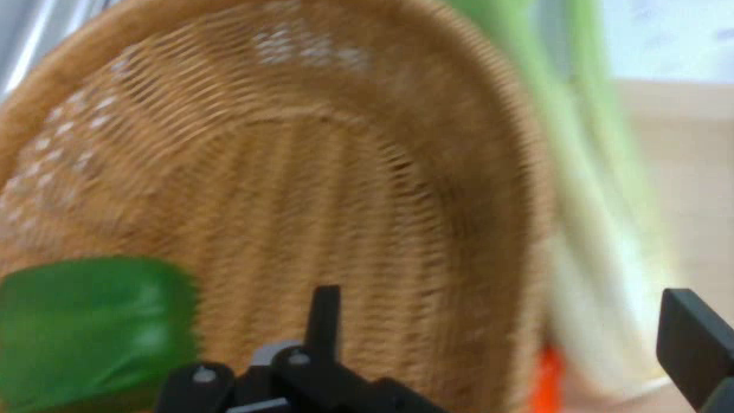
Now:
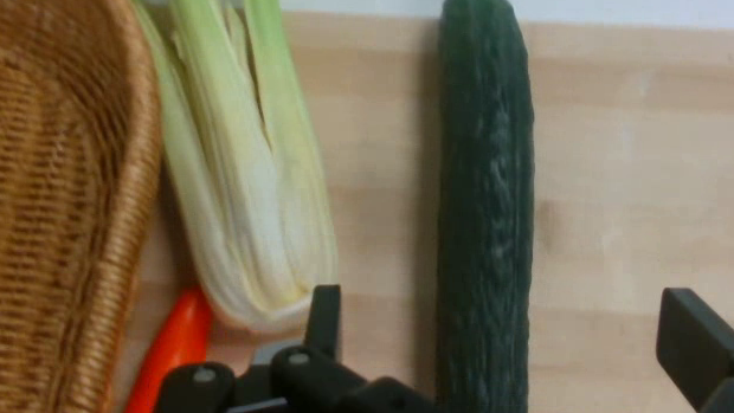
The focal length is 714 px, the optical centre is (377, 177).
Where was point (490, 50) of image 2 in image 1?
out of view
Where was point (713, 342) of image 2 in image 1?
on the gripper
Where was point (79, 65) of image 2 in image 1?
[427, 131]
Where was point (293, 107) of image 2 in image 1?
[642, 175]
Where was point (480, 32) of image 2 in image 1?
out of view
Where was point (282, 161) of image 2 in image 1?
[644, 229]
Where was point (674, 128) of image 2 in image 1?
out of view
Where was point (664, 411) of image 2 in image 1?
out of view
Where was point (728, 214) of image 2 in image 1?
out of view
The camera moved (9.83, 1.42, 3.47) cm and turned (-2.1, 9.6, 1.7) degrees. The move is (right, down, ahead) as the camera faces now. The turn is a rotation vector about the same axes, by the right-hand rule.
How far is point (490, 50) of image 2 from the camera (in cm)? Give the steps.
In image 1: out of view, so can't triangulate
Depth by eye ≈ 29.5 cm
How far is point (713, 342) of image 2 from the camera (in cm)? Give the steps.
In image 1: it moves with the camera, so can't triangulate
Depth by eye ≈ 14.3 cm
